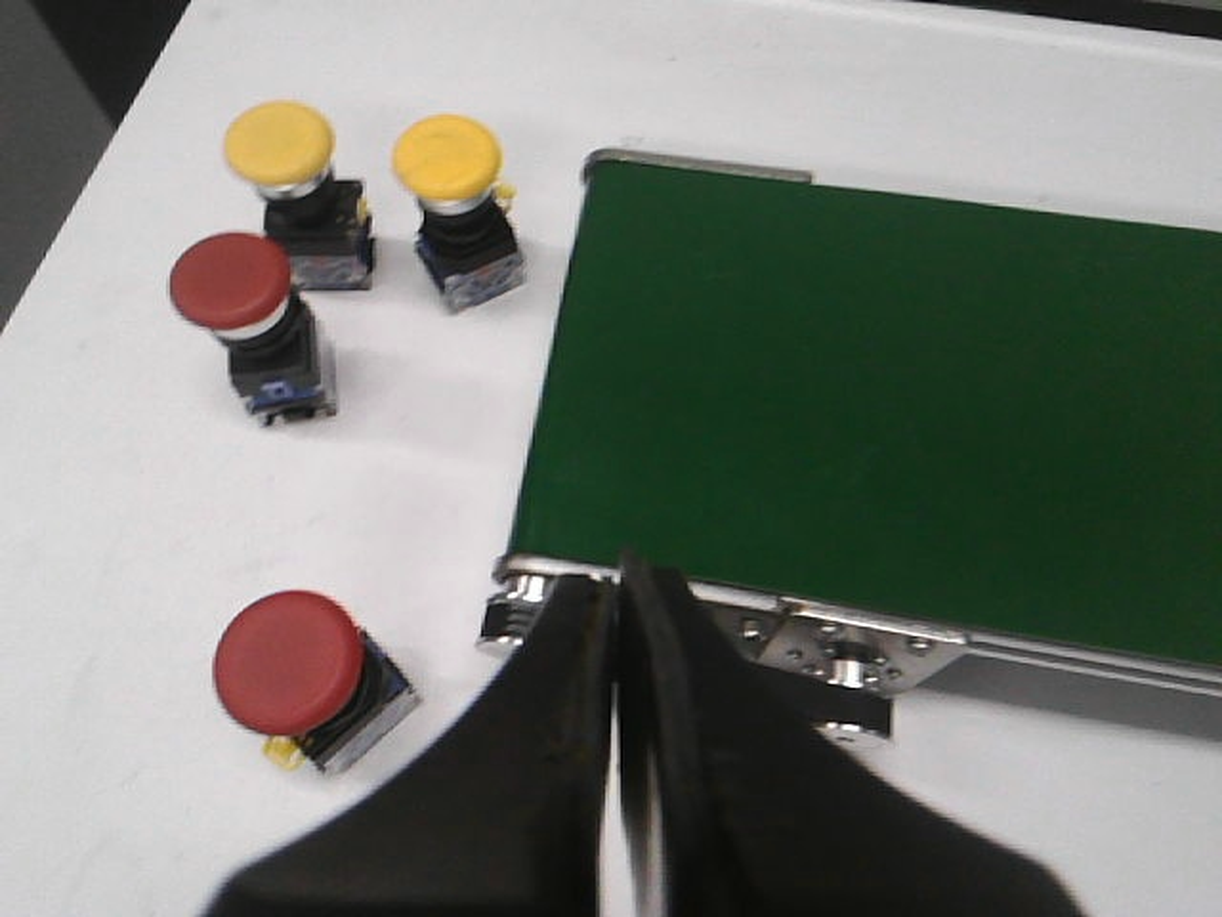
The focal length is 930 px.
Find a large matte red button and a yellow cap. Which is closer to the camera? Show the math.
Large matte red button: at (291, 654), depth ≈ 24.6 cm
Yellow cap: at (277, 144), depth ≈ 32.7 cm
Comparison: 24.6 < 32.7
Answer: large matte red button
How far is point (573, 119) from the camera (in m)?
0.429
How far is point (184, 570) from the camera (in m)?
0.334
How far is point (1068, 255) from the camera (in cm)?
31.1
